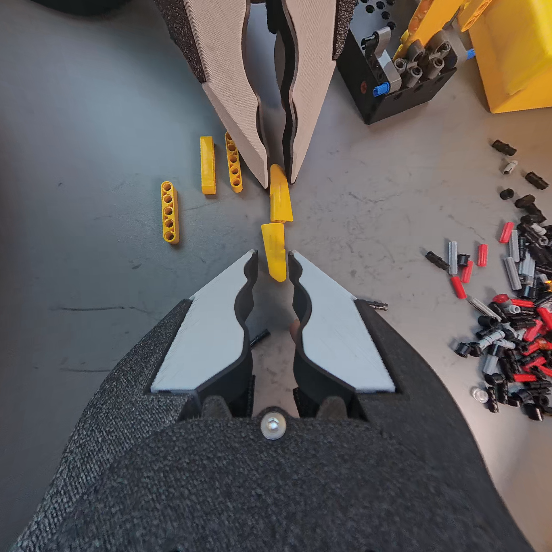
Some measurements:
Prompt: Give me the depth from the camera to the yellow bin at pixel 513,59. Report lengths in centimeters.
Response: Estimated at 14.5 cm.

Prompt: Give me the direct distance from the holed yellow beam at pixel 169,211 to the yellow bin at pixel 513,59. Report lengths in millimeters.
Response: About 238 mm, straight-line.

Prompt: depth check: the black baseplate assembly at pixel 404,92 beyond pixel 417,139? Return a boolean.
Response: false

